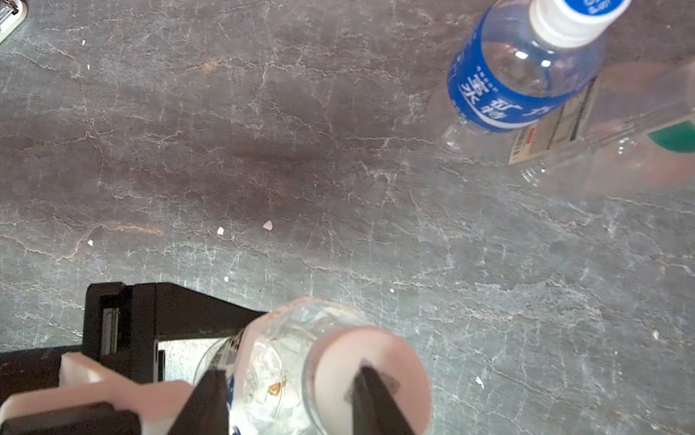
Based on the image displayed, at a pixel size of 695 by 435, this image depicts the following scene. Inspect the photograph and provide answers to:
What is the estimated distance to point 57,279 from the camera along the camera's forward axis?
376mm

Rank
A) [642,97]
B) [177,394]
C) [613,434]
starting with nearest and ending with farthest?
[177,394] → [642,97] → [613,434]

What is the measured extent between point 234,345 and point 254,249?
0.216 meters

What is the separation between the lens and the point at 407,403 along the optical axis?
118 mm

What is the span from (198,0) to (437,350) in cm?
39.9

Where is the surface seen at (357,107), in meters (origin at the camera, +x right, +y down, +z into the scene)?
(0.007, -0.101, 0.376)

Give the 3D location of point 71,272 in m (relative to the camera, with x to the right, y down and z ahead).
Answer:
(-0.291, 0.054, 0.376)

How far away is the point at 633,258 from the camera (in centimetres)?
37.0

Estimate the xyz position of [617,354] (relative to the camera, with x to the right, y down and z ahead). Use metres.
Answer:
(0.212, 0.099, 0.369)

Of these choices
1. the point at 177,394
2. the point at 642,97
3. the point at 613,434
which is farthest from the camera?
the point at 613,434

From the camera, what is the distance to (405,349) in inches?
4.71

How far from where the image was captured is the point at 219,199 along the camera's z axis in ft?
1.234

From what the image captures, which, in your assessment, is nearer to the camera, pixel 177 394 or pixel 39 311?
pixel 177 394

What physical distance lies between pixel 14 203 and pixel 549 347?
0.542 metres

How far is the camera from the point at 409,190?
37.3 centimetres

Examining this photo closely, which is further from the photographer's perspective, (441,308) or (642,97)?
(441,308)

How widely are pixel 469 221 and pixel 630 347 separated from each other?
0.149m

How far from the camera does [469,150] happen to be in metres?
0.373

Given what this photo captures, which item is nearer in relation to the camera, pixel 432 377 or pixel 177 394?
pixel 177 394

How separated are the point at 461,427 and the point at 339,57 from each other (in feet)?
1.071

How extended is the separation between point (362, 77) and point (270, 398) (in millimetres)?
307

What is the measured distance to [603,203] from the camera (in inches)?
14.53

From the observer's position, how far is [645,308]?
0.369m
